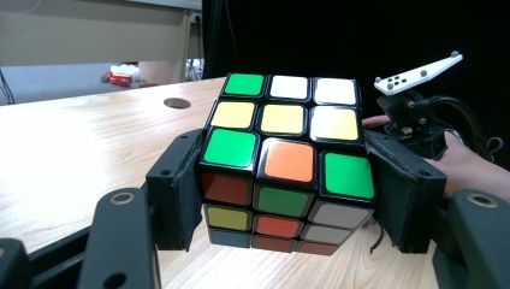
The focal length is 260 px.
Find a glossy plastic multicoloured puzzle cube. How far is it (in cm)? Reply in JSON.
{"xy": [284, 171], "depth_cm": 8.3}
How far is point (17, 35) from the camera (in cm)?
113.1
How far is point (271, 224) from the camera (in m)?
0.099
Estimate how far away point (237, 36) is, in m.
1.482
